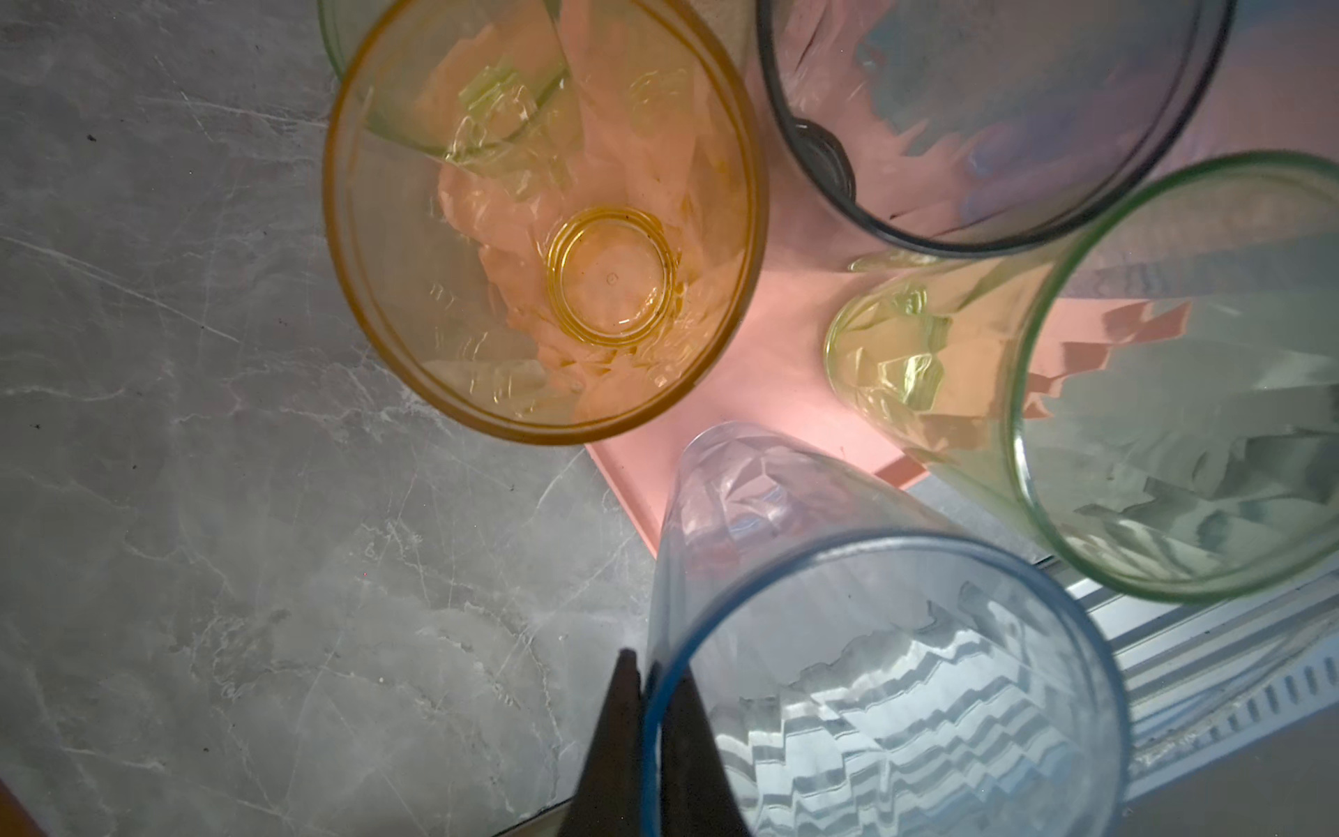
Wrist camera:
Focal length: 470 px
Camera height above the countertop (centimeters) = 23.5
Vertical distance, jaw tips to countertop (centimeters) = 14.9
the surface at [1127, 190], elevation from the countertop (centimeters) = 14.3
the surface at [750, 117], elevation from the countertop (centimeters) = 14.3
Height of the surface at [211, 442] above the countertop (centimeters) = 0.0
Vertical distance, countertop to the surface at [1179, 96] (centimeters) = 14.2
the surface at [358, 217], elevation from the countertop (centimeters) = 14.1
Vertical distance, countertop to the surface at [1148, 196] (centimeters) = 14.4
